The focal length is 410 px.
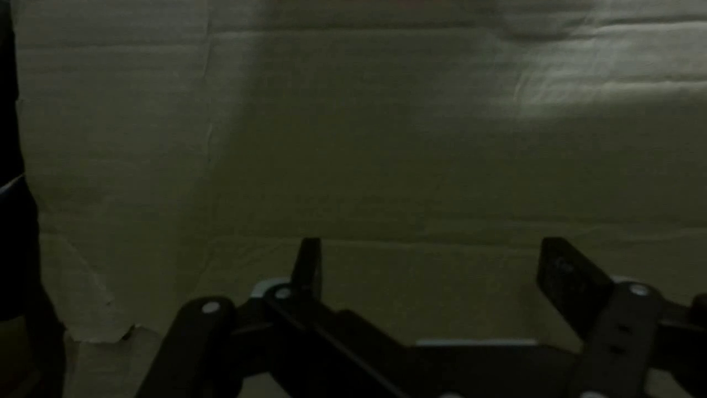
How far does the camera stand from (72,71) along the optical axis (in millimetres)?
209

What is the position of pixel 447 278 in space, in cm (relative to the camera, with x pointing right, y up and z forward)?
(4.3, -3.7, 19.2)

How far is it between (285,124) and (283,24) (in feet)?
0.154

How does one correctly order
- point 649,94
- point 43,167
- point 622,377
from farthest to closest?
point 43,167, point 649,94, point 622,377

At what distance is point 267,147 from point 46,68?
0.125 m

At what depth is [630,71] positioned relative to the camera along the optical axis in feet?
0.563

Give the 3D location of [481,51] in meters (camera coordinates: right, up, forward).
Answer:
(0.055, 0.066, 0.179)

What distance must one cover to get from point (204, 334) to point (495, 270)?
136 millimetres

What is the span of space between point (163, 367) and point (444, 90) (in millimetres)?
153

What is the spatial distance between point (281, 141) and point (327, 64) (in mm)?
42

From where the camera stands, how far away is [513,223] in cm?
18.5

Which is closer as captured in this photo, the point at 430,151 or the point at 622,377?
the point at 622,377

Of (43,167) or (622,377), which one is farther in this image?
(43,167)

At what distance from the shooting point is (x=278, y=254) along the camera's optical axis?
20.3 centimetres

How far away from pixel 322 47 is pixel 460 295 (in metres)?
0.134

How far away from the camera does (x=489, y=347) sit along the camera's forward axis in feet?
0.311

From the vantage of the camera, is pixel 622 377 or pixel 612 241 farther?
pixel 612 241

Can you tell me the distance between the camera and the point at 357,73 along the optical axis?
0.188 meters

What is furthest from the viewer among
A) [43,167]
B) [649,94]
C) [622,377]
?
[43,167]

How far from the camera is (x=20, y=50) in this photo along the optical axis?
0.211 meters

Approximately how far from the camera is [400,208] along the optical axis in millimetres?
191

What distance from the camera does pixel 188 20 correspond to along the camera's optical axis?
0.198m

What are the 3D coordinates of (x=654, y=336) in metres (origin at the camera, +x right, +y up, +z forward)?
(0.066, -0.030, 0.090)
